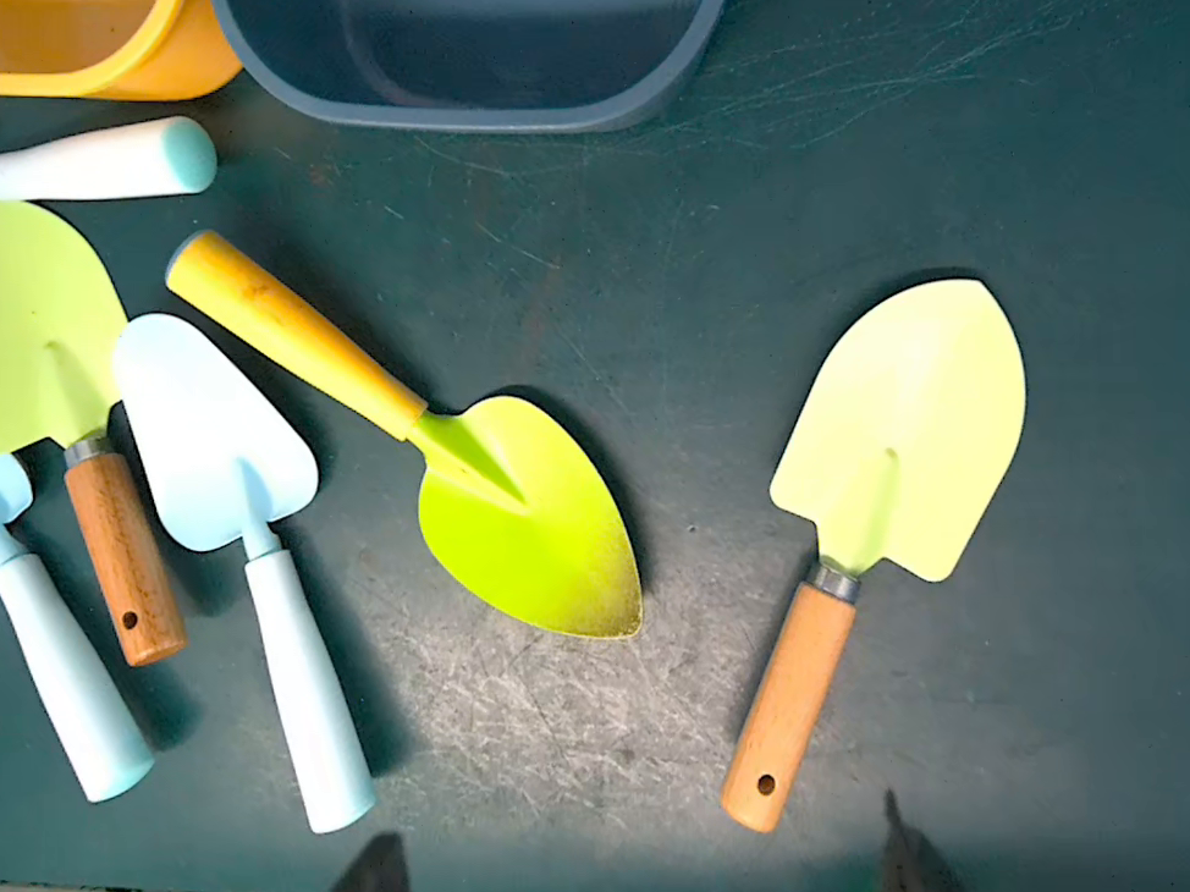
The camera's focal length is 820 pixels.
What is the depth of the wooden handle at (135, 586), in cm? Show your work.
Real size ≈ 8.3 cm
Edge pixels: (90, 455), (161, 659)
Size in the image = √((161 - 90)² + (659 - 455)²) = 216 px
Depth = focal length · real size / size in the image = 820 · 8.3 / 216 = 31.5 cm
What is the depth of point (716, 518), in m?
0.316
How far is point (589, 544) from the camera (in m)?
0.316
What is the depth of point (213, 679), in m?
0.356
